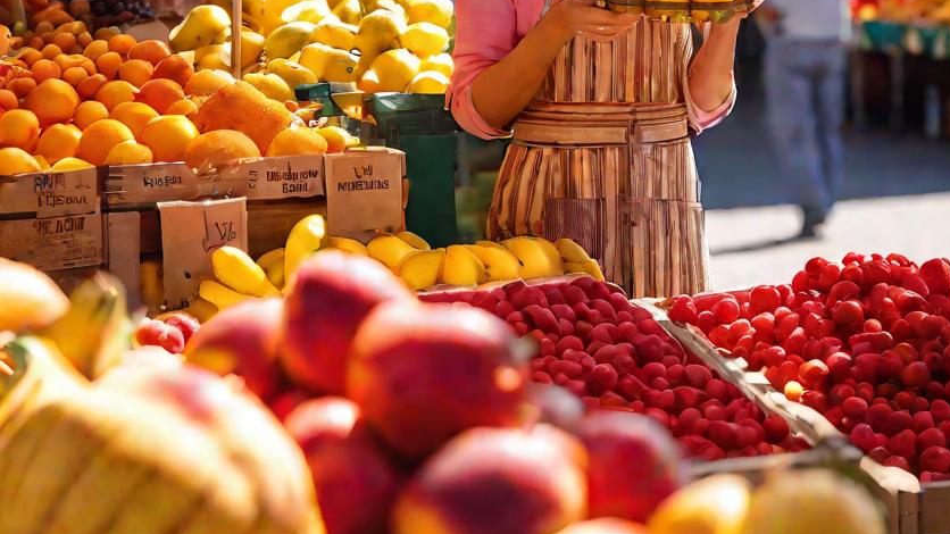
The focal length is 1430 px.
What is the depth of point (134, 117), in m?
3.701
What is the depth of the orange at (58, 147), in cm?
358.6
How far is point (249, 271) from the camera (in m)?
3.291
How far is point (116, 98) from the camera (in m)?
3.883
